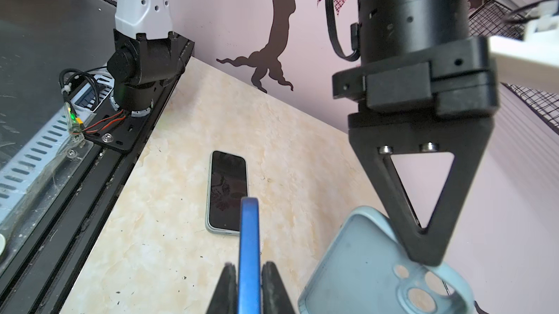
<question>length the phone at [227, 184] please</question>
<answer>149 millimeters</answer>
<question>Is the phone at [227, 184] more than 130 millimeters wide, edge to edge?</question>
<answer>no</answer>
<question>Depth to the phone at [227, 184], please.</question>
<answer>421 millimeters</answer>
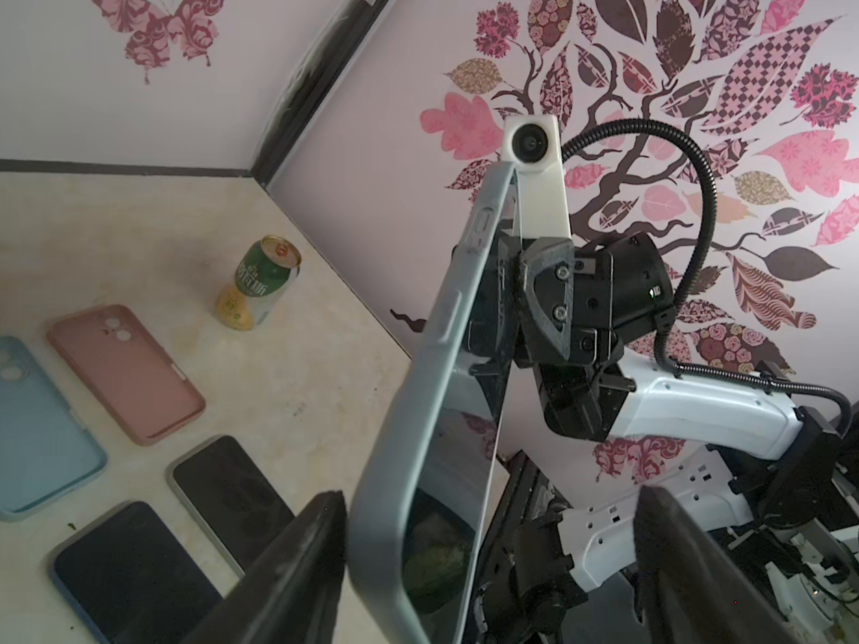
<question>length the green can at [269, 267] please</question>
<answer>126 millimeters</answer>
<question>Is the green can at [269, 267] more than 35 millimeters wide, edge to edge?</question>
<answer>yes</answer>
<question>Depth to the pale grey matte case at [382, 499], please.</question>
<answer>79 millimeters</answer>
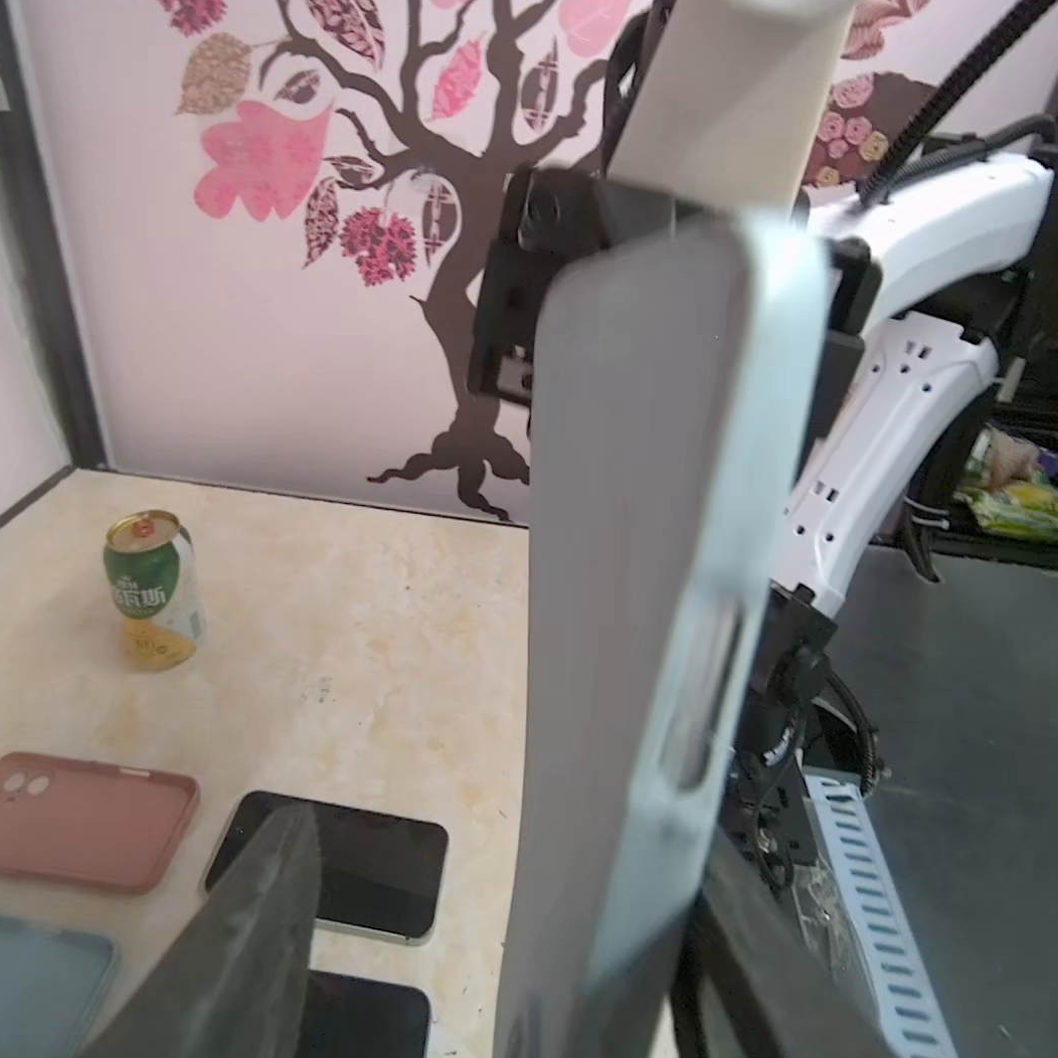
<question>length the can at [151, 548] please</question>
<answer>125 millimeters</answer>
<question>Depth to the bare phone at [379, 850], please.</question>
<answer>447 millimeters</answer>
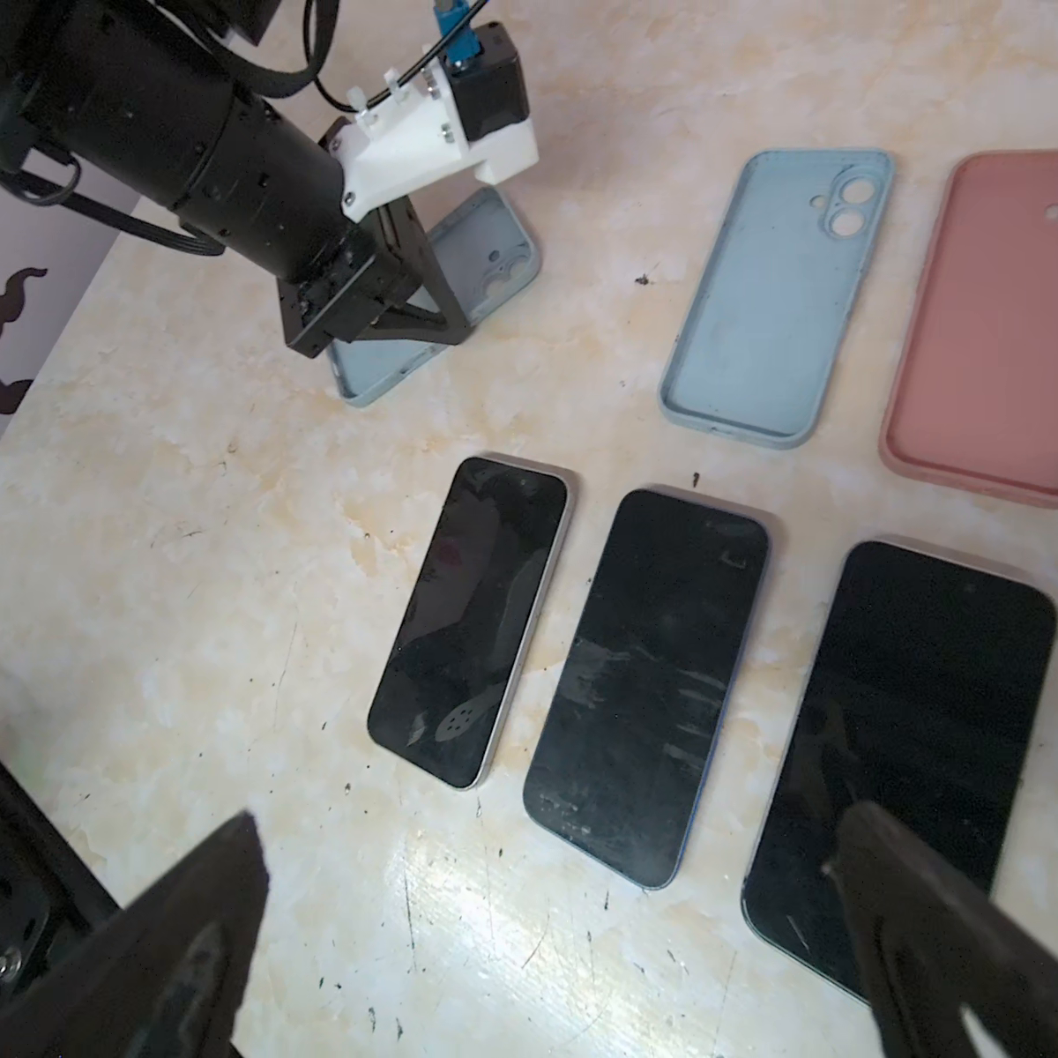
<question>length the light blue case at [748, 372] please</question>
<answer>154 millimeters</answer>
<question>Depth to the phone case at [1001, 413], please.</question>
<answer>240 millimeters</answer>
